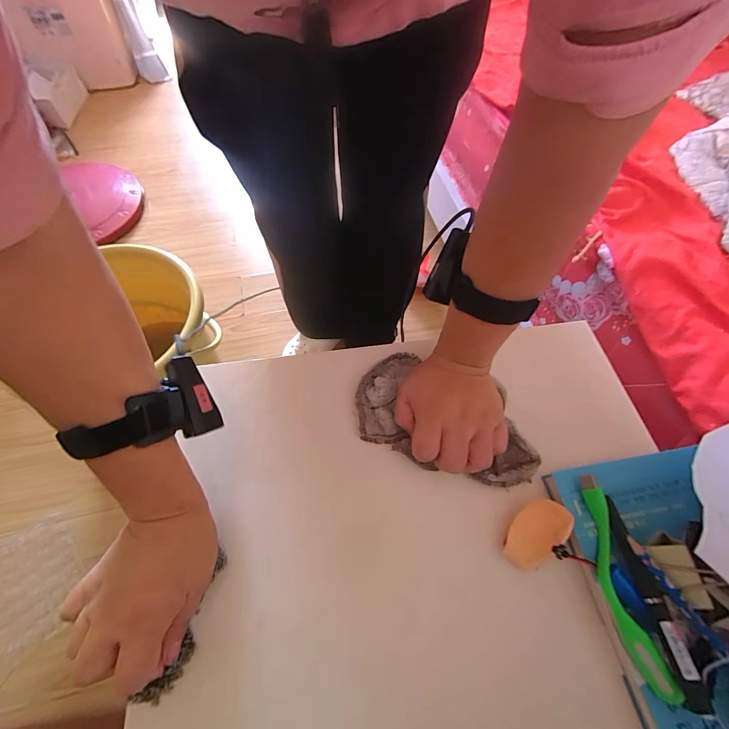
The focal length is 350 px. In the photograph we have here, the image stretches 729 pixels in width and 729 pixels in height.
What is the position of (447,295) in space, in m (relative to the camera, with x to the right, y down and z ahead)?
(0.076, -0.063, 0.316)

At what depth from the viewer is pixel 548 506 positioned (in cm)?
30.8

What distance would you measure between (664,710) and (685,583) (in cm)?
8.7

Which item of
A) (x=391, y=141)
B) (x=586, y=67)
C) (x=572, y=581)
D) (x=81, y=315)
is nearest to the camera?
(x=586, y=67)

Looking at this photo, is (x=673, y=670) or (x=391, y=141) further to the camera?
(x=391, y=141)

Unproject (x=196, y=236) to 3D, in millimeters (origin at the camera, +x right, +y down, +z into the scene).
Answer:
(-552, -421, 1139)

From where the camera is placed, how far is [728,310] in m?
0.44

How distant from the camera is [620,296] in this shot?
0.49 m

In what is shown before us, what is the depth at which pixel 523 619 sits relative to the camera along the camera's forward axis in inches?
13.12

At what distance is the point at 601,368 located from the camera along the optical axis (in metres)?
0.40

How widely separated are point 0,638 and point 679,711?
97.4cm

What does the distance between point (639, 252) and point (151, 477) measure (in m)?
0.62

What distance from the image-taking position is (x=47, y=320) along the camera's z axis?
19.8 cm

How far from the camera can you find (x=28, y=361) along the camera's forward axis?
0.657 ft

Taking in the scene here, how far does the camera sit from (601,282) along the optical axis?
20.67 inches

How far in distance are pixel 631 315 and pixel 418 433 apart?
394mm

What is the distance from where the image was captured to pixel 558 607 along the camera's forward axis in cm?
31.2

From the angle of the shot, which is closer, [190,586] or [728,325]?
[190,586]

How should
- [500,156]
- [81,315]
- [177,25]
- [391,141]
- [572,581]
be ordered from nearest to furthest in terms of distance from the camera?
[81,315] → [500,156] → [572,581] → [177,25] → [391,141]

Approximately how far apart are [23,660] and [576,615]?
895 mm

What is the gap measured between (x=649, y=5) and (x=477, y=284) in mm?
158

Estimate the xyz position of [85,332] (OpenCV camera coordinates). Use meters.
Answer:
(-0.168, -0.019, 0.208)

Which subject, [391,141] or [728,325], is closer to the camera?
[728,325]
